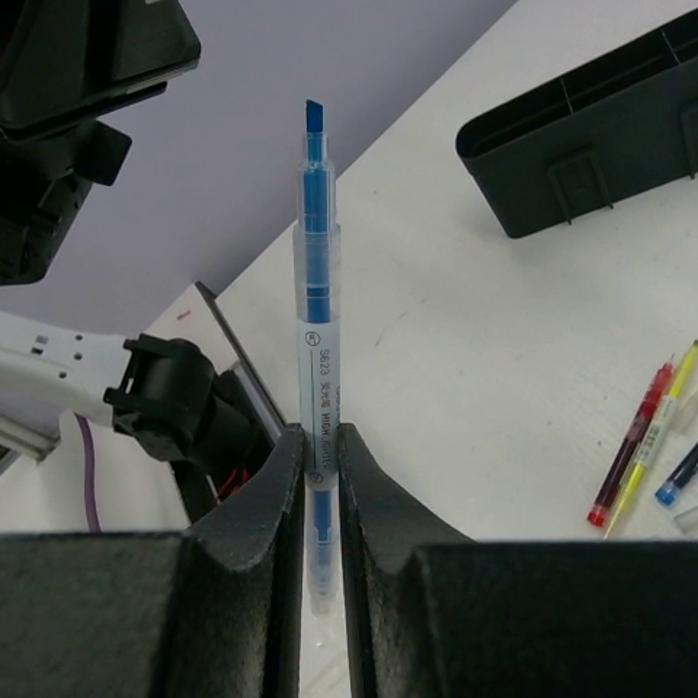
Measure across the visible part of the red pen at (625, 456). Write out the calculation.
Real size ≈ 11.7 cm
Opposite edges: (594, 523), (669, 362)
Apparent size = √((669 − 594)² + (523 − 362)²) = 178 px
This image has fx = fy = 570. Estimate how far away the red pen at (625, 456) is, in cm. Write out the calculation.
Depth = focal length × real size ÷ apparent size = 570 × 11.7 ÷ 178 = 37.5 cm
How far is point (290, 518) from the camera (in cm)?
9.5
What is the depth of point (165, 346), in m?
0.460
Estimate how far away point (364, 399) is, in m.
0.508
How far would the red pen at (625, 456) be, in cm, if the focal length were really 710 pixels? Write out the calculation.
Depth = focal length × real size ÷ apparent size = 710 × 11.7 ÷ 178 = 46.7 cm
